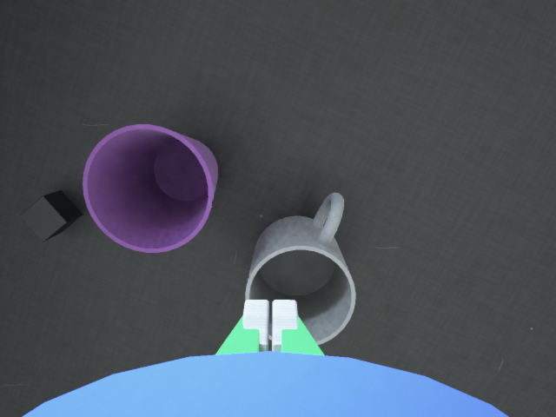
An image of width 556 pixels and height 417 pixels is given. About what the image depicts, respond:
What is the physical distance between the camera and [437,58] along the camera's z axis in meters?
0.334

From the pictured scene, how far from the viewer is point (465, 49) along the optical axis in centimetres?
33.2

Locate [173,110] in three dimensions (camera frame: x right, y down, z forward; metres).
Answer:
(-0.092, -0.086, 0.347)

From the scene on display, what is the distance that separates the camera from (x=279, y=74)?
1.112 ft

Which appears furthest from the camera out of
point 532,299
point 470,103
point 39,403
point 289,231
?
point 39,403

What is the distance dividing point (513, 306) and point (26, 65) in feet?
1.631

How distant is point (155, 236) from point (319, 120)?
0.556ft

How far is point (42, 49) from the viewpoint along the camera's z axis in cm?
33.7

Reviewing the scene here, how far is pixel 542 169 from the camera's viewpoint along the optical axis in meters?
0.353

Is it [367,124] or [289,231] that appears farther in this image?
[367,124]

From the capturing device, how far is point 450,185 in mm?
358

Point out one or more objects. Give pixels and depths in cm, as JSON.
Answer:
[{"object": "cube", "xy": [50, 215], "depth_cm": 33.9}, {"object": "cup", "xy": [149, 187], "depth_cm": 34.3}, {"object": "mug", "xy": [306, 270], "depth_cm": 37.4}]

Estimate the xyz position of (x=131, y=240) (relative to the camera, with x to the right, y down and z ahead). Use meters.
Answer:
(-0.101, 0.022, 0.274)

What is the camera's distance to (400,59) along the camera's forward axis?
0.335 metres

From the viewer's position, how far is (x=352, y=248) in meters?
0.372

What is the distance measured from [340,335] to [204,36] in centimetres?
30.4

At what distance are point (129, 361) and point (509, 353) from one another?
382mm
